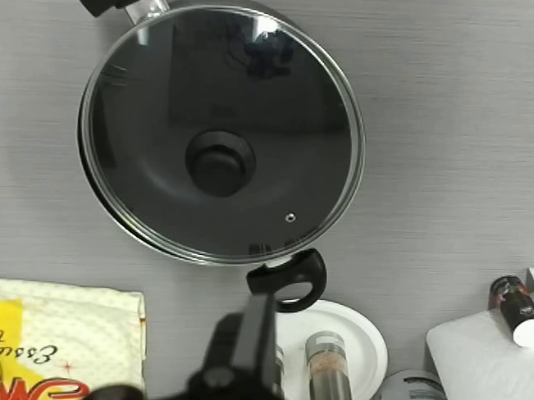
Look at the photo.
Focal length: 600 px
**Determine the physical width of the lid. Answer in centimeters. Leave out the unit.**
24.1

